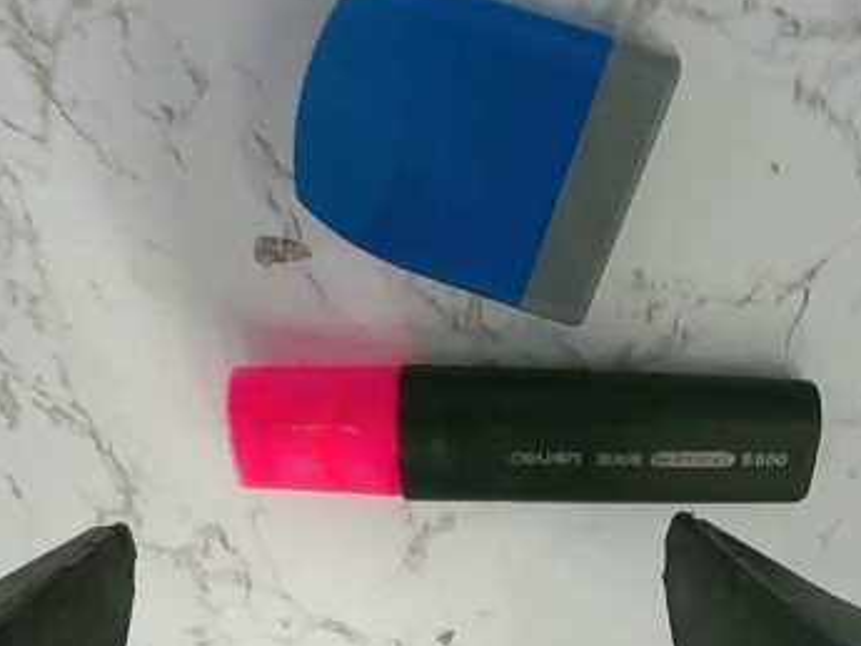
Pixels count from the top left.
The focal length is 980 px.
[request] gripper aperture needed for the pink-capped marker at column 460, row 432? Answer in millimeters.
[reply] I'd estimate 24 millimeters.
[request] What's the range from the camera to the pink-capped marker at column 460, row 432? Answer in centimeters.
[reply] The camera is 17.4 centimeters from the pink-capped marker at column 460, row 432.
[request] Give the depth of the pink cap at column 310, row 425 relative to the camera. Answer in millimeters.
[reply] Estimated at 179 millimeters.
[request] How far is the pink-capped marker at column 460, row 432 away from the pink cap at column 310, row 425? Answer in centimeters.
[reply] About 2.7 centimeters apart.
